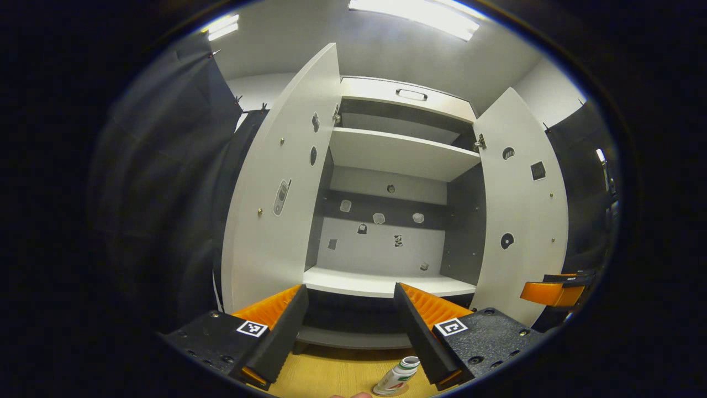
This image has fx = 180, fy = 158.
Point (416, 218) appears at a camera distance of 66 cm.
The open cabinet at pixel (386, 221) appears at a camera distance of 66 cm.
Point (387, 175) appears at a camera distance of 69 cm.
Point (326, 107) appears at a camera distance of 33 cm.
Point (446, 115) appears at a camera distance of 46 cm.
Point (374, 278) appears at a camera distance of 52 cm.
